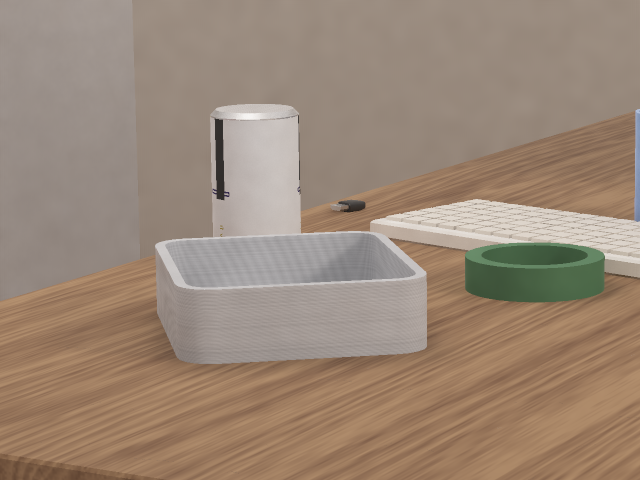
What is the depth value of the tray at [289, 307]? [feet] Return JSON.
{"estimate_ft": 4.5}

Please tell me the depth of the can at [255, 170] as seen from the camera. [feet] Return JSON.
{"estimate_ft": 5.3}

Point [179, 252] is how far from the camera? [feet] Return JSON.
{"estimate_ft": 5.0}

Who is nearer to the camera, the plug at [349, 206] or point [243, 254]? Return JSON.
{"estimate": "point [243, 254]"}

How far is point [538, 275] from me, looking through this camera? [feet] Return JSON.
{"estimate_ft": 5.0}

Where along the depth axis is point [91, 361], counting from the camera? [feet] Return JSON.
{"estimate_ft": 4.5}

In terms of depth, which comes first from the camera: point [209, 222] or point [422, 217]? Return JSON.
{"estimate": "point [422, 217]"}

